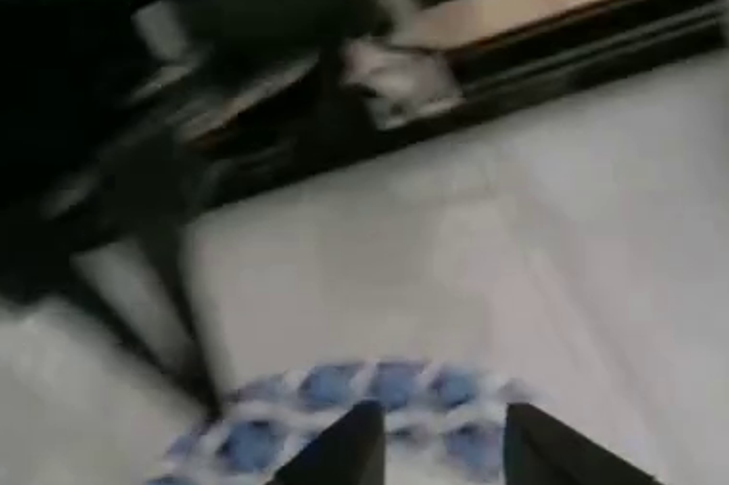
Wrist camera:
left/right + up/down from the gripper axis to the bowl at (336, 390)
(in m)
Left by 0.030 m / down by 0.061 m

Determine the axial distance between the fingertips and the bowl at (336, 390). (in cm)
Approximately 13.6 cm

